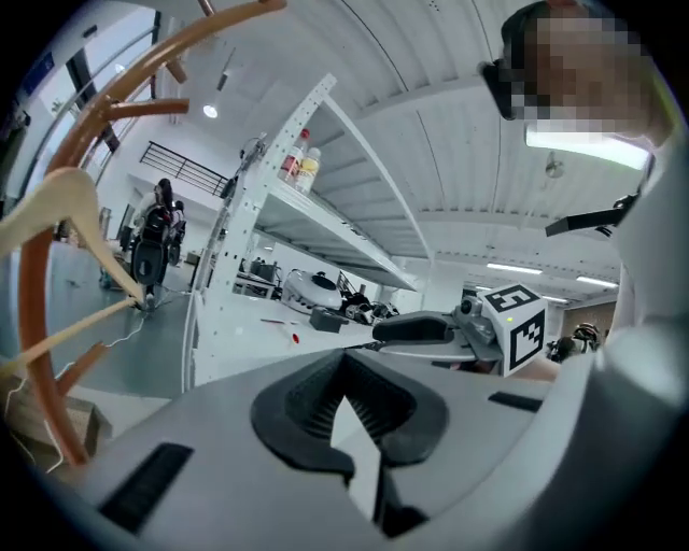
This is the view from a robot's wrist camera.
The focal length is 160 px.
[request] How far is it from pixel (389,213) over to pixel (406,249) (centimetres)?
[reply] 88.5
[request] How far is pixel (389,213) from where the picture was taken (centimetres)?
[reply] 120.4
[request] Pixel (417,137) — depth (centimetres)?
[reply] 140.4
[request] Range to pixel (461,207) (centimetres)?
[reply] 233.9
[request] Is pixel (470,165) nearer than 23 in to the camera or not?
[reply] no
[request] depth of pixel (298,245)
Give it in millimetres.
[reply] 1121
